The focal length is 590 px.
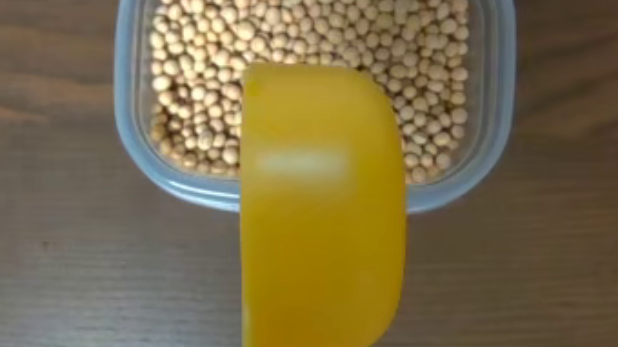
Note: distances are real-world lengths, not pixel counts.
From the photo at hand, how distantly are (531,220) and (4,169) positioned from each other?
0.911 ft

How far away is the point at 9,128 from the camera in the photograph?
29.8 centimetres

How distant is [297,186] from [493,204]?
0.244m

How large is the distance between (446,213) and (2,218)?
234 millimetres

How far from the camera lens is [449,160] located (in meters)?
0.259

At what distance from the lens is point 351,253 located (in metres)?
0.097

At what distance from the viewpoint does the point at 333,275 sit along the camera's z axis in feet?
0.315

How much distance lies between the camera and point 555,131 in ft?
1.064

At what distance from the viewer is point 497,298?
31.5 cm

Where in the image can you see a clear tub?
(488, 2)

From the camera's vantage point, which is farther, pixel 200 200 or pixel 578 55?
pixel 578 55

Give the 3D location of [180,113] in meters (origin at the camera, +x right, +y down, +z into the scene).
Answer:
(-0.056, -0.026, 0.256)

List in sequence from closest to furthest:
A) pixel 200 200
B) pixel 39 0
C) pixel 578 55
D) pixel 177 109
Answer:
1. pixel 200 200
2. pixel 177 109
3. pixel 39 0
4. pixel 578 55

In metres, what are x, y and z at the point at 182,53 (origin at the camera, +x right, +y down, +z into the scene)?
(-0.056, -0.052, 0.258)

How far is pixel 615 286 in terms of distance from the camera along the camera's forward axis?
32.1cm

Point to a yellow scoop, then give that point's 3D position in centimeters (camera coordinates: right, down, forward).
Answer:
[324, 202], at (0.2, 0.5, 9.6)

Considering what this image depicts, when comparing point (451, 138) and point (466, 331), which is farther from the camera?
point (466, 331)

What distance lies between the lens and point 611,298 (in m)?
0.320

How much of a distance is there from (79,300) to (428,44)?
0.699 feet
